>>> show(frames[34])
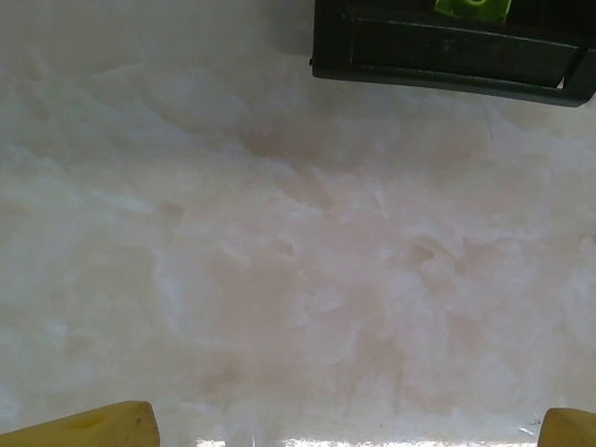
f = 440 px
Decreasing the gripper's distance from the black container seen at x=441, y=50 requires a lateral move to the right.
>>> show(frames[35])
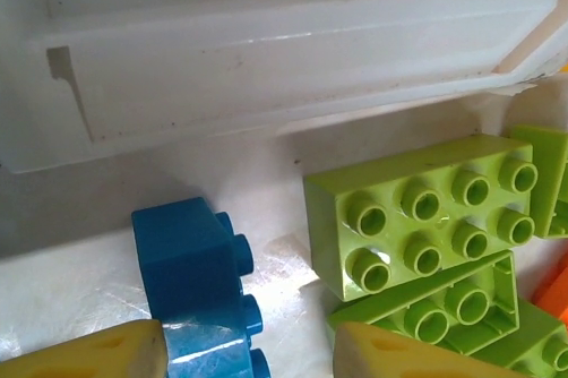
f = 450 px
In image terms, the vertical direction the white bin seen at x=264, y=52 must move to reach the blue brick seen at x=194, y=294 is down.
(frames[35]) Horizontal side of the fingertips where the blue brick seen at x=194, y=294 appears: left
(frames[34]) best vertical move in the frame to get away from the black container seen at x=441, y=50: down
